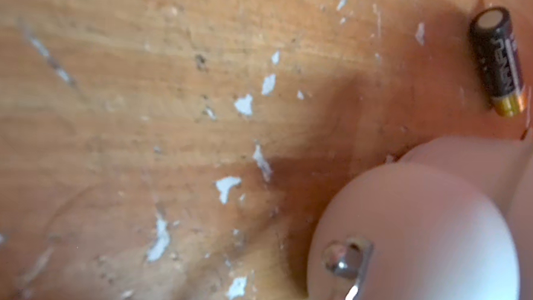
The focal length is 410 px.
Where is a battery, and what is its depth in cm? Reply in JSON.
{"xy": [492, 32], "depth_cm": 15.6}
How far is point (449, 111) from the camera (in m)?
0.159
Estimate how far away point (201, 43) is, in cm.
7.8
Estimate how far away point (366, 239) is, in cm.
9.0
